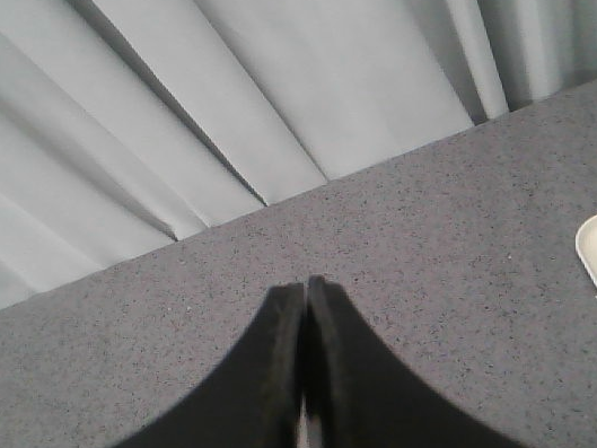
Operator: Compared with the spot at (401, 69), is the spot at (33, 402) farther from the camera? Return a boolean.
Robot: true
Operator: Between the spot at (586, 75) and the spot at (33, 402), what's the distance?
Robot: 778 mm
Operator: Looking at this photo, what's the depth of the spot at (586, 75)?
Robot: 656 mm
